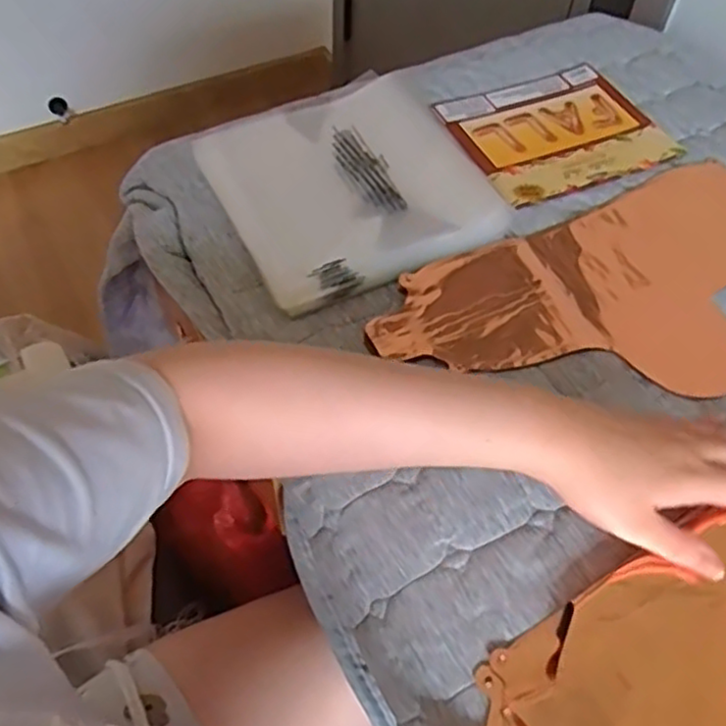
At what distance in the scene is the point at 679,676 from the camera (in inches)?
15.15

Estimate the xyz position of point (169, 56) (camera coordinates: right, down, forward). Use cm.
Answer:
(-48.0, -76.0, 172.4)

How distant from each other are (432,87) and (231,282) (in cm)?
31.7

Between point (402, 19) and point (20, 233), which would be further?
point (402, 19)

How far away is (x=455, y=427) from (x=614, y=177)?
36.7cm

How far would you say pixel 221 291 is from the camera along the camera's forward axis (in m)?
0.552

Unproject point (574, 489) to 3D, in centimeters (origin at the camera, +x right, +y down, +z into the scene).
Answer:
(12.6, 7.5, 41.3)

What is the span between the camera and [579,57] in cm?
75.8

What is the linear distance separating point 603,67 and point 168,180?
0.479m

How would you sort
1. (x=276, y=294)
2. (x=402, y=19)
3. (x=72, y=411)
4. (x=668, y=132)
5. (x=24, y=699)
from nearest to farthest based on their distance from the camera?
(x=24, y=699) < (x=72, y=411) < (x=276, y=294) < (x=668, y=132) < (x=402, y=19)

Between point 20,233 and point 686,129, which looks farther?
point 20,233

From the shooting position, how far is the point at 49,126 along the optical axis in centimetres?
159.4

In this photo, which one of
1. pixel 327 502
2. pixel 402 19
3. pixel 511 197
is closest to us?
pixel 327 502

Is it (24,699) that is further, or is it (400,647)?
(400,647)

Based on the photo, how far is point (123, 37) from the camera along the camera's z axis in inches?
64.59

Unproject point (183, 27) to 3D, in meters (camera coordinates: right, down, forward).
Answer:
(-0.440, -0.823, 1.709)

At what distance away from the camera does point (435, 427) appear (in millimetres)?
411

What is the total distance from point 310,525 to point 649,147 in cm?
48.7

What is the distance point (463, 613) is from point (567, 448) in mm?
117

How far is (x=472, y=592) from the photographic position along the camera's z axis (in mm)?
424

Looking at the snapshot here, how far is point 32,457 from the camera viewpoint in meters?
0.293

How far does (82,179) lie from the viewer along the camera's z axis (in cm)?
162.1

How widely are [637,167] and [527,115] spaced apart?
4.80 inches
